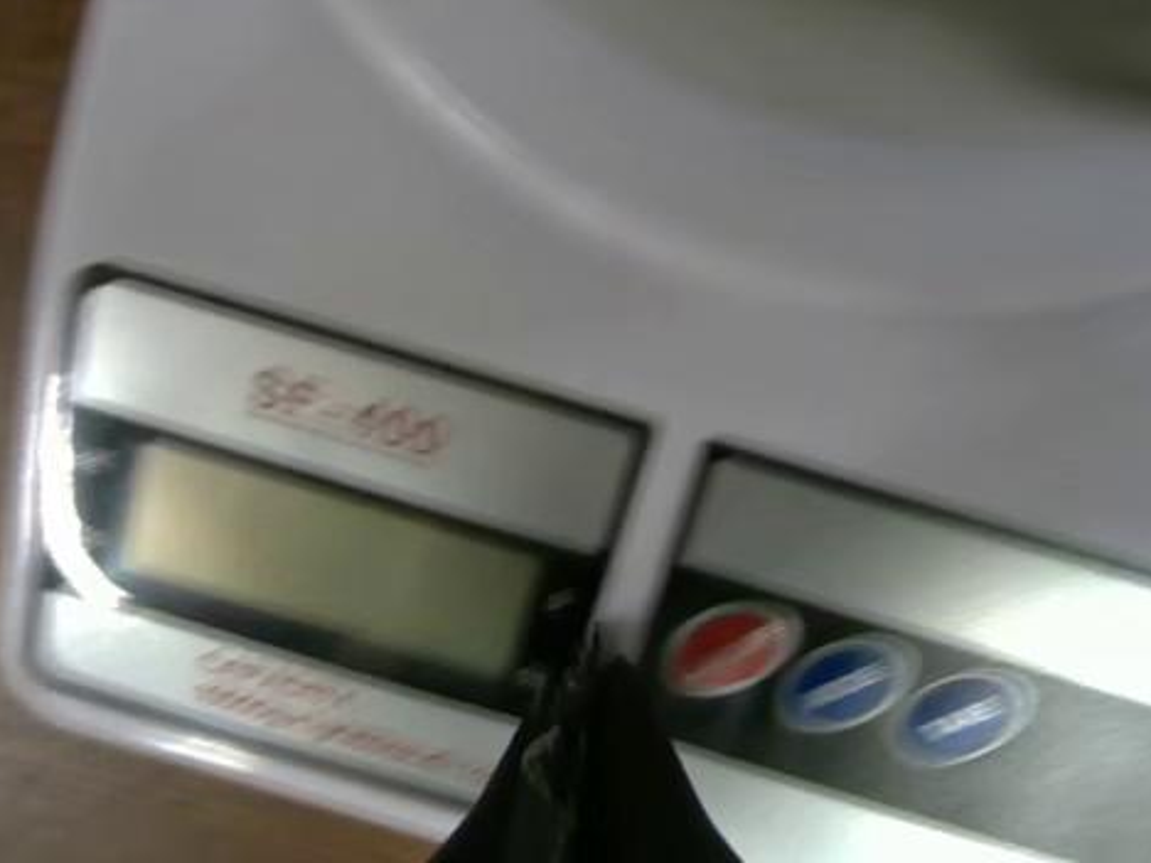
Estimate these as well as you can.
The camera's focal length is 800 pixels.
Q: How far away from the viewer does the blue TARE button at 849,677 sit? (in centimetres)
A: 9.5 centimetres
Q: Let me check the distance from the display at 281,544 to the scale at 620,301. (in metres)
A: 0.051 metres
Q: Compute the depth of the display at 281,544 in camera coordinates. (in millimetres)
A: 97 millimetres
